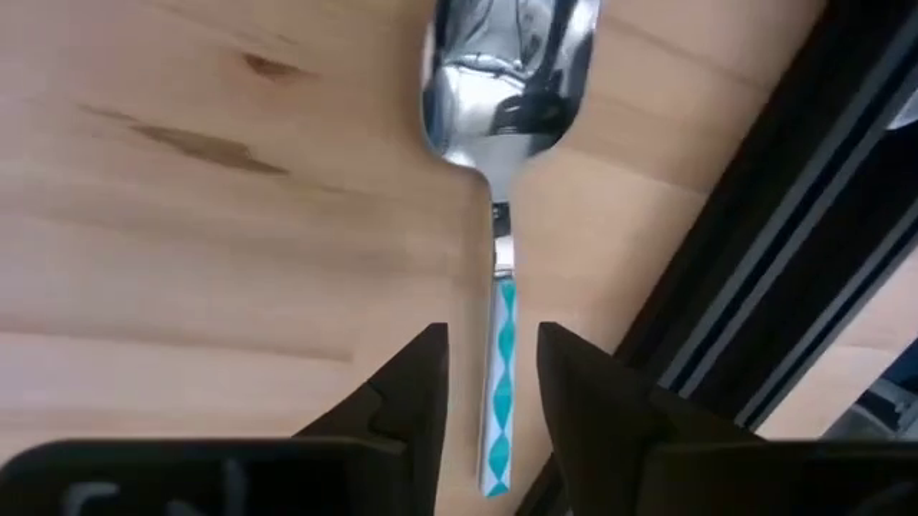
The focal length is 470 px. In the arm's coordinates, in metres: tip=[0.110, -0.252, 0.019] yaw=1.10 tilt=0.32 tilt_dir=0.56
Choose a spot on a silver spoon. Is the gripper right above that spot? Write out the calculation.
Silver spoon: pixel (501, 99)
Spot straight below the gripper: (463, 277)
Error right in the image: about 0.007 m
Error up in the image: about 0.050 m
Image right, in the arm's axes = (cos(yaw), sin(yaw)) = (cos(1.10), sin(1.10)) = (0.454, 0.891)
Image up, in the arm's axes = (-sin(yaw), cos(yaw)) = (-0.891, 0.454)
Move = error right * image right + error up * image up = 0.007 * (0.454, 0.891) + 0.050 * (-0.891, 0.454) = (-0.041, 0.029) m
Target = tip + move = (0.110, -0.252) + (-0.041, 0.029) = (0.069, -0.223) m
Distance to move = sqrt((-0.041)^2 + 0.029^2) = 0.050 m
Lined up (within 0.02 m)? 0.050 >= 0.02, so no
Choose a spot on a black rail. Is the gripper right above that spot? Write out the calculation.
Black rail: pixel (746, 273)
Spot straight below the gripper: (463, 277)
Error right in the image: about 0.090 m
Error up in the image: about -0.006 m
Image right, in the arm's axes = (cos(yaw), sin(yaw)) = (cos(1.10), sin(1.10)) = (0.454, 0.891)
Image up, in the arm's axes = (-sin(yaw), cos(yaw)) = (-0.891, 0.454)
Move = error right * image right + error up * image up = 0.090 * (0.454, 0.891) + (-0.006) * (-0.891, 0.454) = (0.046, 0.077) m
Target = tip + move = (0.110, -0.252) + (0.046, 0.077) = (0.156, -0.175) m
Distance to move = sqrt(0.046^2 + 0.077^2) = 0.090 m
Lined up (within 0.02 m)? 0.090 >= 0.02, so no
